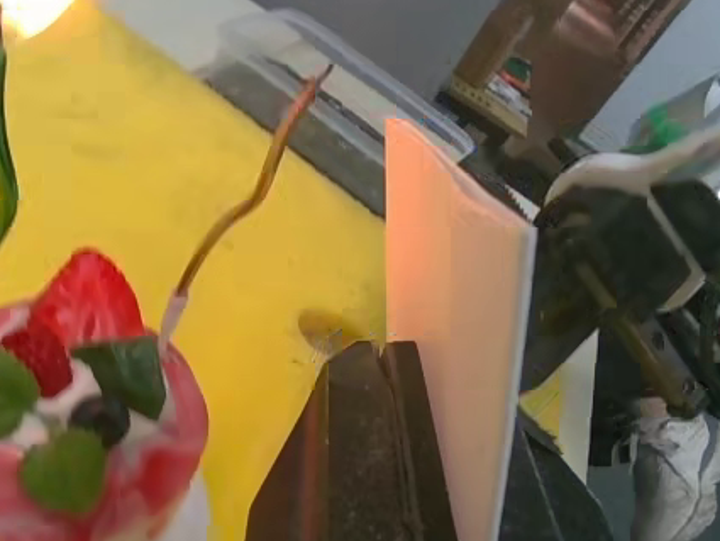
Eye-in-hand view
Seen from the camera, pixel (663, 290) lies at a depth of 0.224 m.
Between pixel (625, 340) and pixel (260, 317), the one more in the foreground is pixel (625, 340).
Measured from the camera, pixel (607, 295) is 0.235 m away.
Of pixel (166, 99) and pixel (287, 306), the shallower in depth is pixel (287, 306).
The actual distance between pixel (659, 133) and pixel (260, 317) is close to 0.210 m.
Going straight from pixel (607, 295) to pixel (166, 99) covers 0.353 m.
